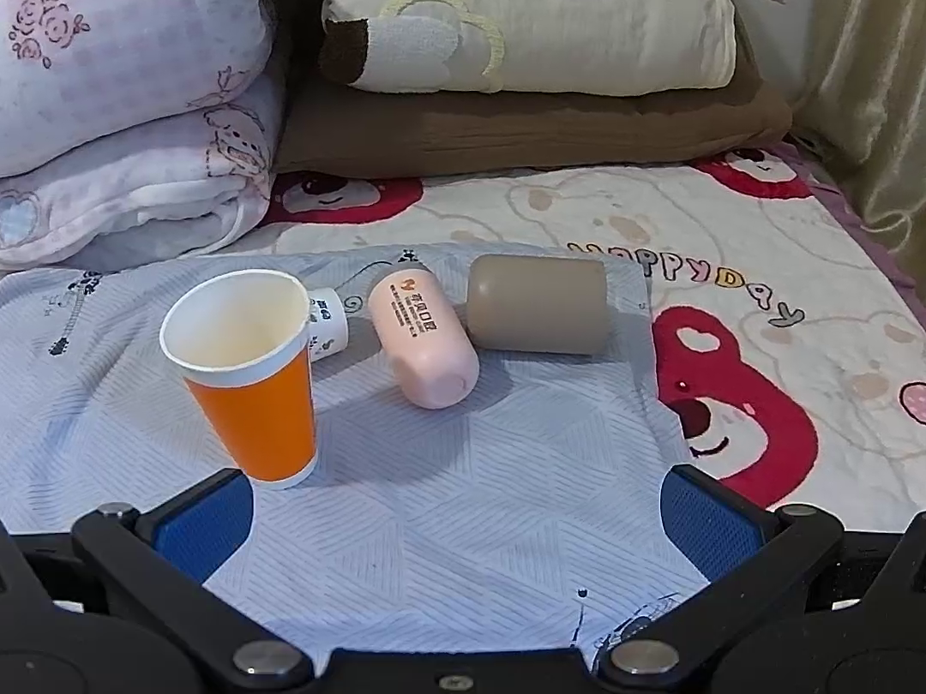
Within the camera frame, is the blue cloth located at (x=453, y=506) situated up or down from the pink bottle?
down
Which direction, right or left, would a robot push the blue cloth located at (x=453, y=506) to get it to the orange cup?
left
Is the pink bottle too wide to fit between gripper fingers opened all the way to 9.9 centimeters? Return a boolean.
false
Take the orange cup as the reference point: in the frame, is the blue cloth located at (x=453, y=506) up or down from it?
down
Which way along the image's horizontal axis does the orange cup need to go to meet the pink bottle? Reply with left or right.
right
